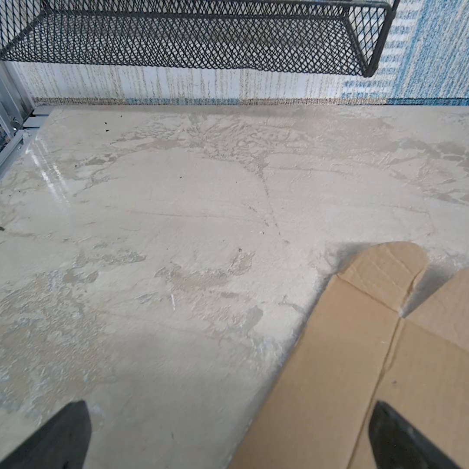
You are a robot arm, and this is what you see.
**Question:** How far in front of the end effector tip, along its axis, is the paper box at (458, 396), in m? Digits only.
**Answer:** 0.05

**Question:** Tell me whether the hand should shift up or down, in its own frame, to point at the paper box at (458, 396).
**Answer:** down

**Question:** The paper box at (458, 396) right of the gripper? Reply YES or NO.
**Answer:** YES

